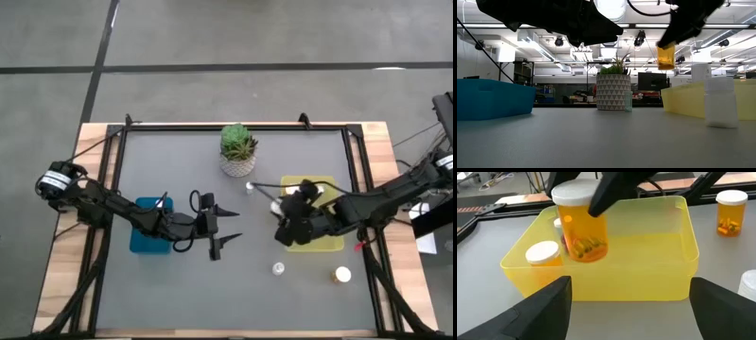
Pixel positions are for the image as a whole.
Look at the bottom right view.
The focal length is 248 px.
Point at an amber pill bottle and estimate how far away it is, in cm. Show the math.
Location: (582, 230)
Endpoints: (574, 180), (589, 261)
Size in the image = √((589 − 574)² + (261 − 180)²) = 82 px
Physical size ≈ 7.2 cm
Distance from the camera = focal length × physical size ÷ size in the image = 248 × 7.2 ÷ 82 = 21.8 cm
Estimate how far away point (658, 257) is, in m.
0.39
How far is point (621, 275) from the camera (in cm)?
29.0
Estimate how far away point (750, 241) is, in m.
0.39
